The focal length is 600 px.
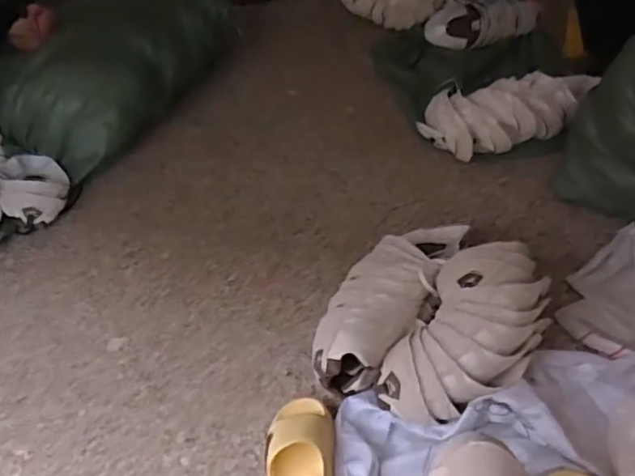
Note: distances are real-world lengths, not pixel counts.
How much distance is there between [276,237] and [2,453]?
665mm

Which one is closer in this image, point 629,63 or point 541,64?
point 629,63

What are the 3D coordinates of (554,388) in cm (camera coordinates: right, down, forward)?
(38.0, 24.1, 97.0)

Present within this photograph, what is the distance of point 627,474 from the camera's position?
81.7 cm

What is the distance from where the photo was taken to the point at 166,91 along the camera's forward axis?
5.885 ft

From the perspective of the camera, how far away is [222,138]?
1.709m

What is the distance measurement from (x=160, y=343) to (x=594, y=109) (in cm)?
94.1

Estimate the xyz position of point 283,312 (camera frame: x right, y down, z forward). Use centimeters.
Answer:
(-6.6, 14.7, 118.2)

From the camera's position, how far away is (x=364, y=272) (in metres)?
1.088

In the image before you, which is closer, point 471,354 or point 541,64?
point 471,354

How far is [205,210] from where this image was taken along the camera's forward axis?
1.471 metres

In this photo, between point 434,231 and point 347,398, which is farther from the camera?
point 434,231

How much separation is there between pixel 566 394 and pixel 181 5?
1.468 meters

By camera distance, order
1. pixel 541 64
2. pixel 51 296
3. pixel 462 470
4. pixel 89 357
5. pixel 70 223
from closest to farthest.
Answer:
pixel 462 470 → pixel 89 357 → pixel 51 296 → pixel 70 223 → pixel 541 64

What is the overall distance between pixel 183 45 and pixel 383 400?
130.9cm

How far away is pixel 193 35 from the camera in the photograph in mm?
1829

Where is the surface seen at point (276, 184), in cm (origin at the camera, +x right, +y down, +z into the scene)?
(-10.2, -13.2, 150.6)

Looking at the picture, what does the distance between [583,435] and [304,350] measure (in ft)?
1.560

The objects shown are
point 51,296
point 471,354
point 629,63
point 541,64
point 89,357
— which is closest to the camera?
point 471,354

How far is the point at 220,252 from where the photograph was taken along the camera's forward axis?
1349 millimetres

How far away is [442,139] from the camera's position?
57.39 inches

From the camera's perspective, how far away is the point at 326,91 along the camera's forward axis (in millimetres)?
1795

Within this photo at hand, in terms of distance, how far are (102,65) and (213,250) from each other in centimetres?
56.6
